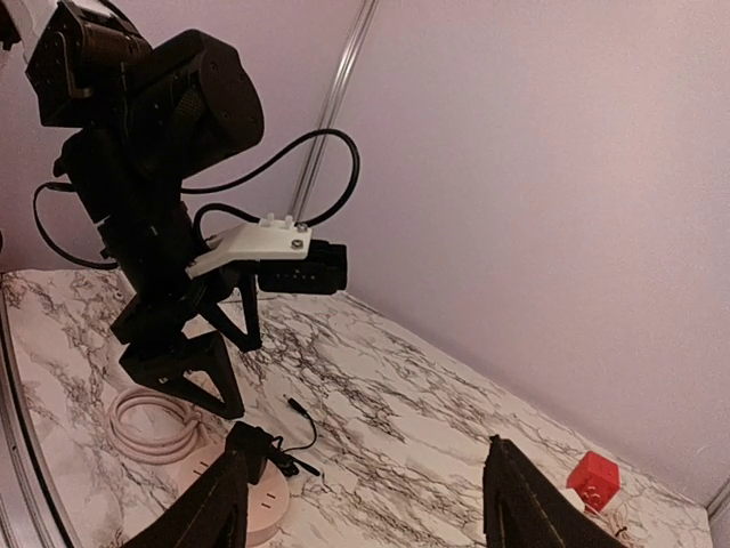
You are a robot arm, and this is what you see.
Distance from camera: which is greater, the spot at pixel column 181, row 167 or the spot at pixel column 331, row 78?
the spot at pixel column 331, row 78
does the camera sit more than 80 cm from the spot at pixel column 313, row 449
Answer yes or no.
no
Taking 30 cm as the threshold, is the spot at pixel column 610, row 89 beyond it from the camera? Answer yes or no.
yes
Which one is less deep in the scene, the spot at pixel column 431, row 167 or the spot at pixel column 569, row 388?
the spot at pixel column 569, row 388
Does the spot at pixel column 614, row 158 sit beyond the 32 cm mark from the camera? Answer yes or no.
yes
